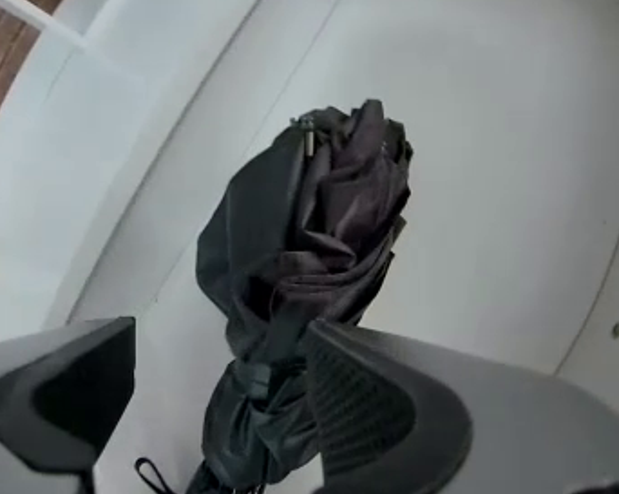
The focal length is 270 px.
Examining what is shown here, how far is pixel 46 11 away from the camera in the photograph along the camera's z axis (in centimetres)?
27.7

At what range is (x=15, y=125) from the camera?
327 mm

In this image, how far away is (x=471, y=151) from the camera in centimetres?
19.0

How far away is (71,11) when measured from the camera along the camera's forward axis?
0.945 ft

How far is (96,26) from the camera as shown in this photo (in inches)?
9.40

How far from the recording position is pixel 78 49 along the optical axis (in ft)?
0.797

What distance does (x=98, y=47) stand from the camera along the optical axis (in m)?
0.234

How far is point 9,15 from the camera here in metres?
0.214
